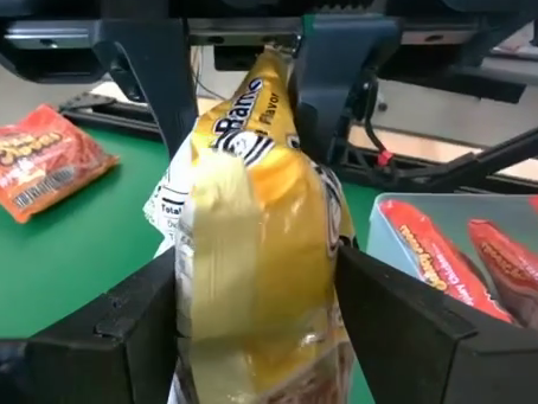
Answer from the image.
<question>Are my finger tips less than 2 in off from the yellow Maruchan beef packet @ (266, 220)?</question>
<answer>Yes.</answer>
